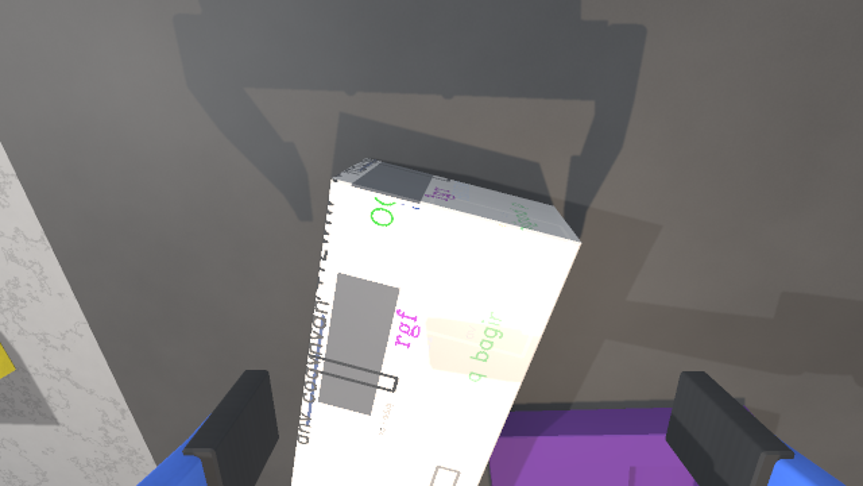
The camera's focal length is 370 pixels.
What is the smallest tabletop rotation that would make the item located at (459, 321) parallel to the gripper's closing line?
76°
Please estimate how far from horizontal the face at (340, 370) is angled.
0°
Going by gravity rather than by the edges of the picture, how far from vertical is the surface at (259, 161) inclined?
90°
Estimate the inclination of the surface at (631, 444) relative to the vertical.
90°
